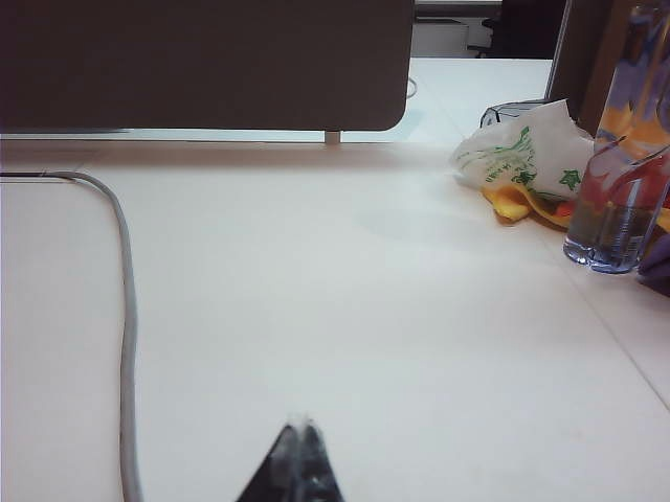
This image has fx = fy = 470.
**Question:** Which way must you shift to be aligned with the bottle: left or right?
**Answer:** right

